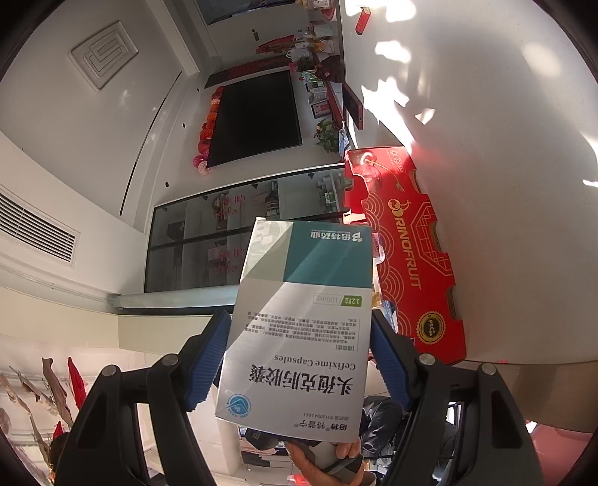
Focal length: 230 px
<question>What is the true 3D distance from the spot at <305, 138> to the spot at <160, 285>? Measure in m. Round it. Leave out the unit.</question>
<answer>2.1</answer>
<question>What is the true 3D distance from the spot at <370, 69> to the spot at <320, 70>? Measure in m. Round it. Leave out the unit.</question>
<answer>2.5</answer>
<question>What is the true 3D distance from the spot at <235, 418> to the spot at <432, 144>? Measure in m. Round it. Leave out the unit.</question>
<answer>0.3</answer>
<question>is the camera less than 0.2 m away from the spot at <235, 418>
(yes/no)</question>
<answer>yes</answer>
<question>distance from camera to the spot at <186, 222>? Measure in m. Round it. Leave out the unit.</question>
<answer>1.9</answer>
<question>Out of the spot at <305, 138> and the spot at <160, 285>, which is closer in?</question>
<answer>spot at <160, 285></answer>
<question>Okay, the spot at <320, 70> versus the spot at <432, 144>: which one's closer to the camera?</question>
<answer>spot at <432, 144></answer>
